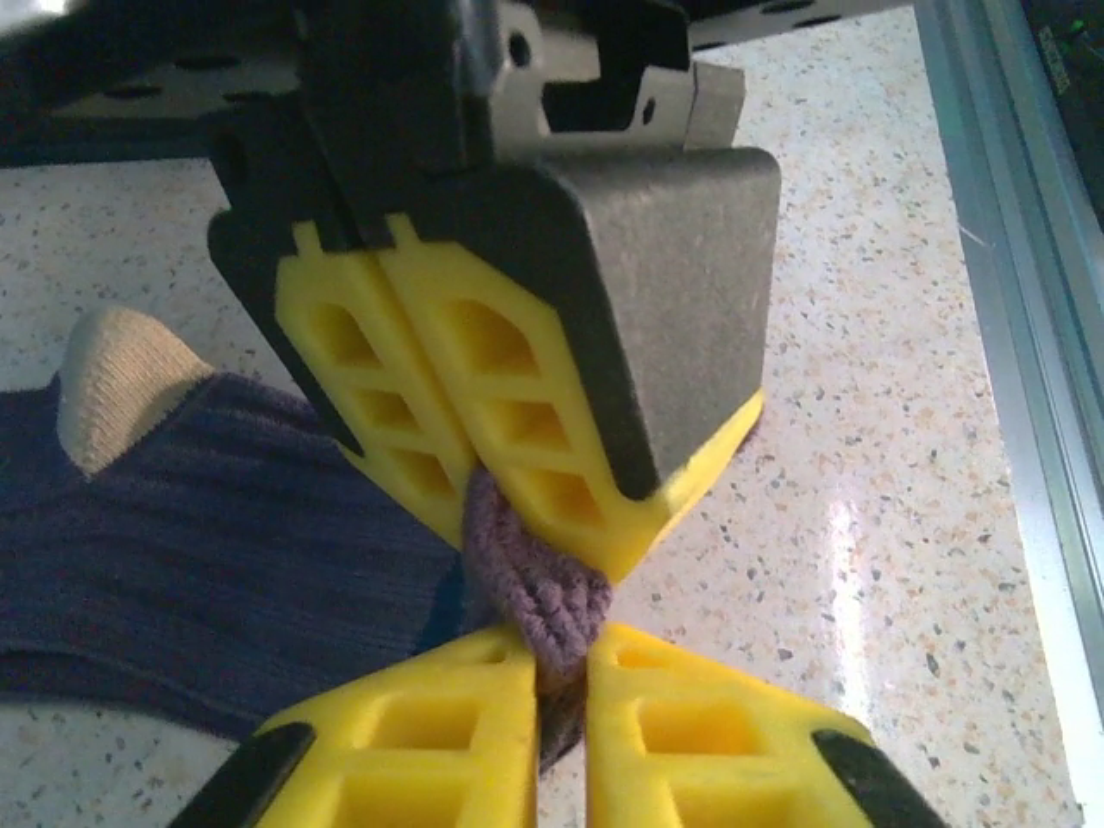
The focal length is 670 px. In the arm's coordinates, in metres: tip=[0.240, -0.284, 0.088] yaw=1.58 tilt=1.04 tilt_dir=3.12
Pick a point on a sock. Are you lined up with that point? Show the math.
Sock: pixel (209, 573)
Going straight down, the gripper lands at: (560, 659)
Error right in the picture ≈ -0.083 m
Error up in the picture ≈ 0.031 m
Picture right, in the arm's axes = (cos(yaw), sin(yaw)) = (cos(1.58), sin(1.58)) = (-0.009, 1.000)
Picture up, in the arm's axes = (-sin(yaw), cos(yaw)) = (-1.000, -0.009)
Move = error right × picture right + error up × picture up = -0.083 × (-0.009, 1.000) + 0.031 × (-1.000, -0.009) = (-0.030, -0.083) m
Target = tip + move = (0.240, -0.284) + (-0.030, -0.083) = (0.210, -0.367) m
Distance to move = √((-0.030)² + (-0.083)²) = 0.088 m
Lined up (within 0.02 m)? 0.088 ≥ 0.02, so no
